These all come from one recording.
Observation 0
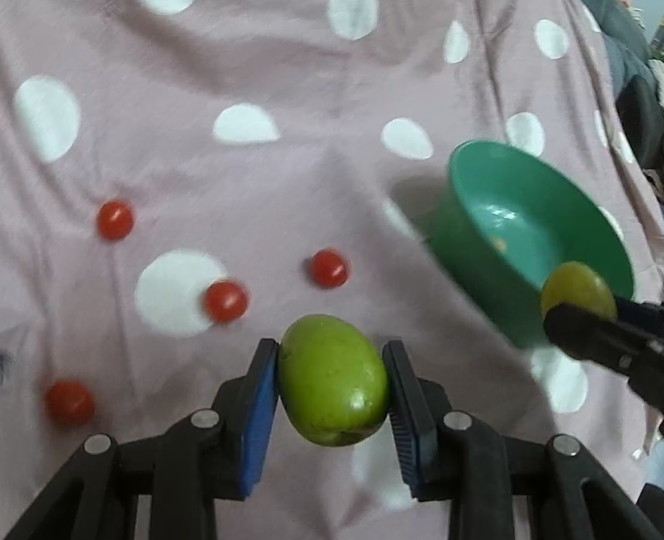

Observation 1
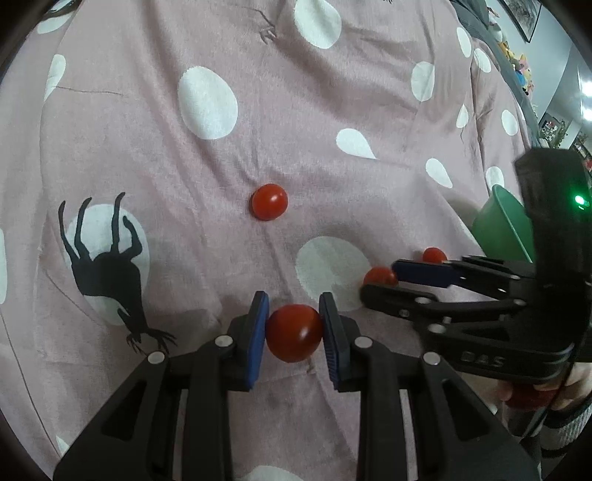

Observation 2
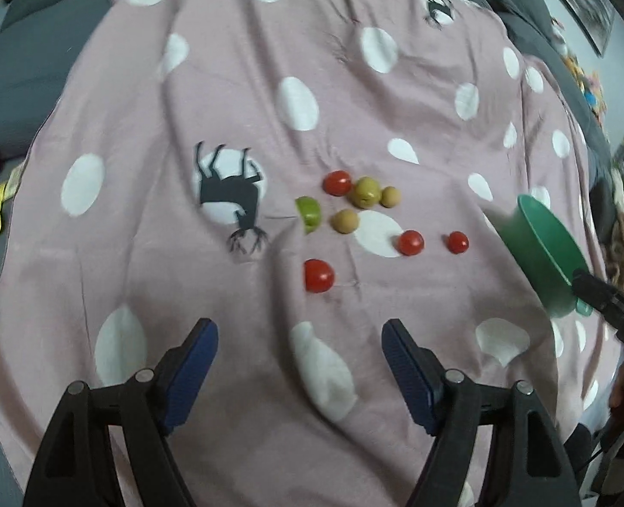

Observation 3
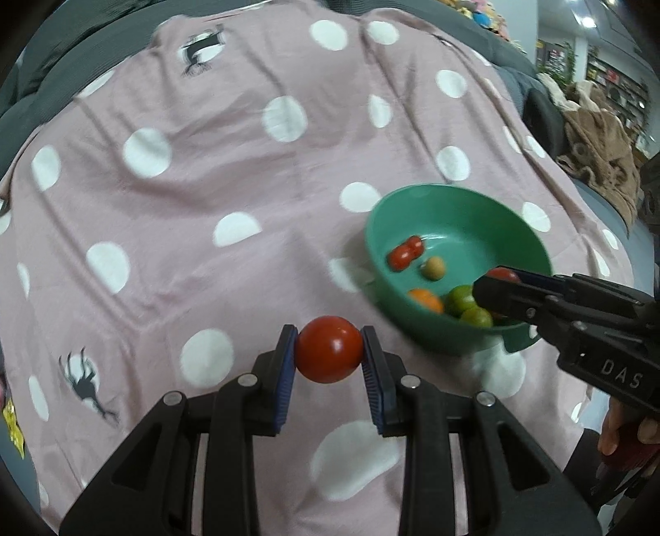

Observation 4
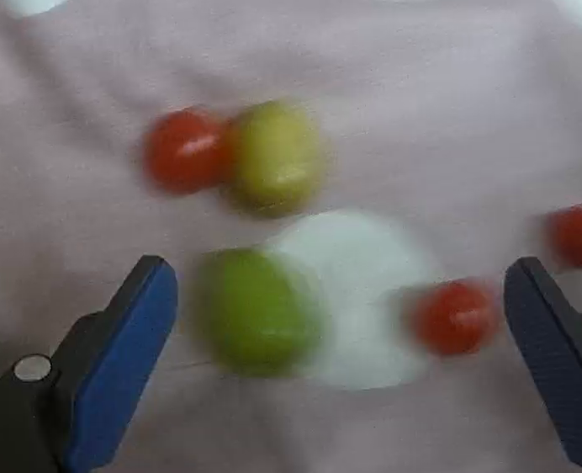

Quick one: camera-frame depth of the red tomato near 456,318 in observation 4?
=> Around 17.3 cm.
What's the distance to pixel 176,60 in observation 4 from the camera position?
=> Around 18.6 cm.
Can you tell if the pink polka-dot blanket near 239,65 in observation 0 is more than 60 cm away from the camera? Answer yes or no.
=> No.
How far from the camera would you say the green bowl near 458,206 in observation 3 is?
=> Around 29.3 cm.
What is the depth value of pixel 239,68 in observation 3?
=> Around 24.8 cm.
